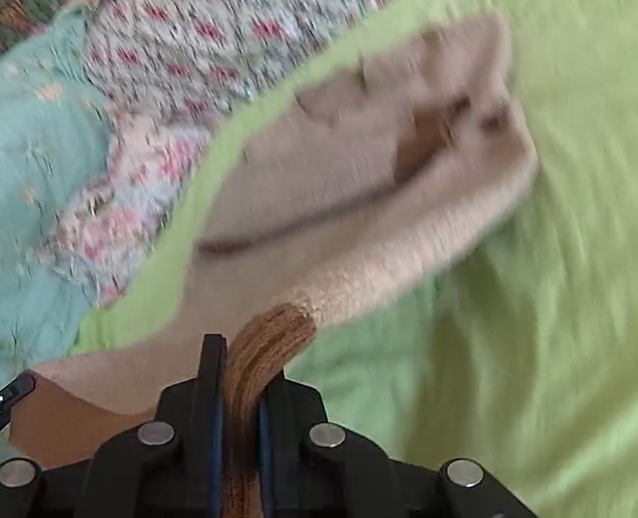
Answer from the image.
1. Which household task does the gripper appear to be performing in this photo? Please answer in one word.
Folding
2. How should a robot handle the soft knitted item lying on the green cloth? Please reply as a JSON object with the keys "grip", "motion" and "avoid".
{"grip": "gentle but secure, on an edge of the fabric", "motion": "slow and smooth", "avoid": "pulling hard enough to stretch or snag the knit"}
3. What's the depth to the beige garment at [358, 189] (meters)? Answer in JSON.
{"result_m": 0.426}
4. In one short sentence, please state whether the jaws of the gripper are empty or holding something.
The jaws are holding an edge of brown and beige fabric.
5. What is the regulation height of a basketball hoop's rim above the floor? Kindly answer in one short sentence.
The rim of a regulation basketball hoop is 10 feet, or about 3.05 metres, above the floor.
6. How far from the camera would you say the spot at [260, 276] is (meters)? Answer in JSON.
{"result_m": 0.476}
